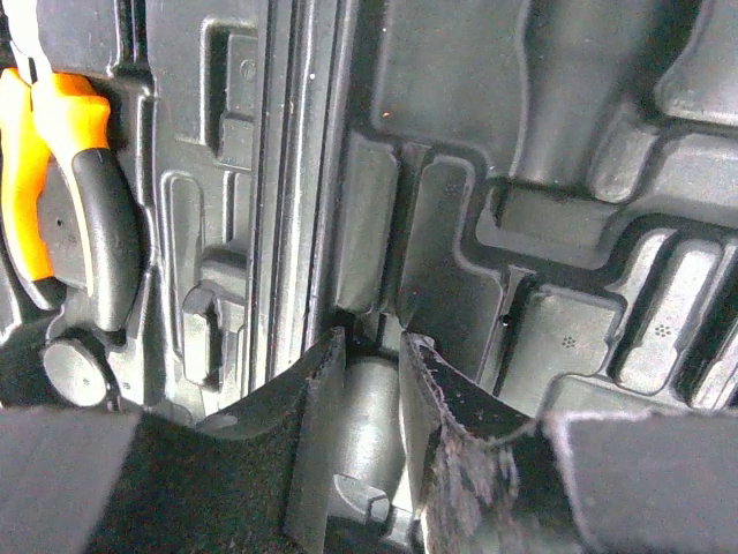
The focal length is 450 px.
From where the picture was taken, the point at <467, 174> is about 0.114 meters away.
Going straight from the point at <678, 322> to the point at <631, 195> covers 0.033 meters.
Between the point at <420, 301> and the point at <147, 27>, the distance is 0.110 meters.
